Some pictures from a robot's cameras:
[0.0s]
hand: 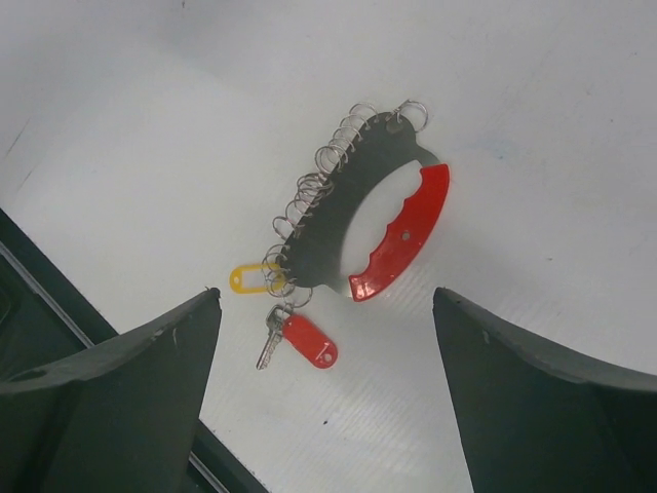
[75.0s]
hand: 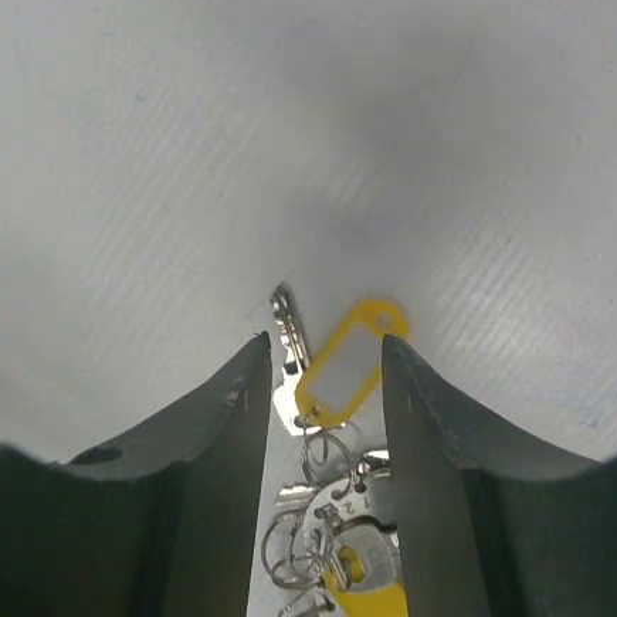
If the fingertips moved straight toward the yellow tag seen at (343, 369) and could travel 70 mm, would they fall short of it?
No

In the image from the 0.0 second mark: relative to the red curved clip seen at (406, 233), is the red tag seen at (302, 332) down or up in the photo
Down

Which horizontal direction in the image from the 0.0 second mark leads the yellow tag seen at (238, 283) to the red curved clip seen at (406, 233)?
Right

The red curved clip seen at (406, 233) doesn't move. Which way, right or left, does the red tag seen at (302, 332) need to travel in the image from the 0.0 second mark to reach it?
Right

